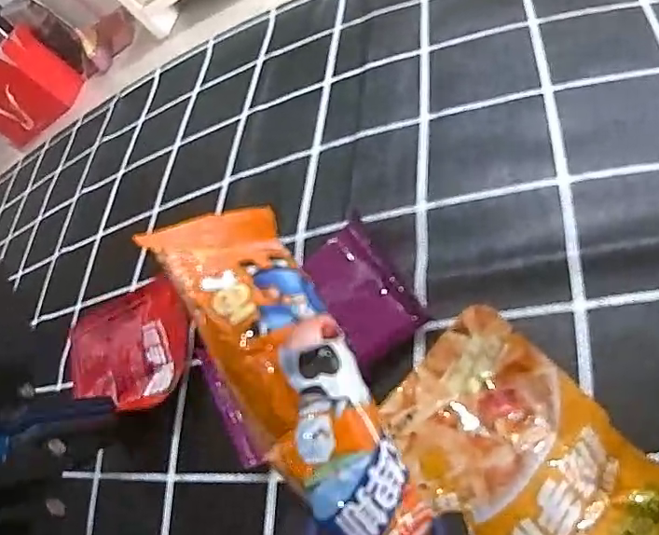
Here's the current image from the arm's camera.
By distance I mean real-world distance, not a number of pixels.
Between the spot at pixel (518, 357) and the spot at pixel (431, 226), the distance is 0.06 m.
Going straight from the spot at pixel (412, 281) to the spot at pixel (92, 233) covers 0.23 m.
The distance between the lens and the spot at pixel (518, 357) is 0.16 m.
distance from the spot at pixel (352, 1) to the spot at pixel (436, 86) is roughly 0.11 m
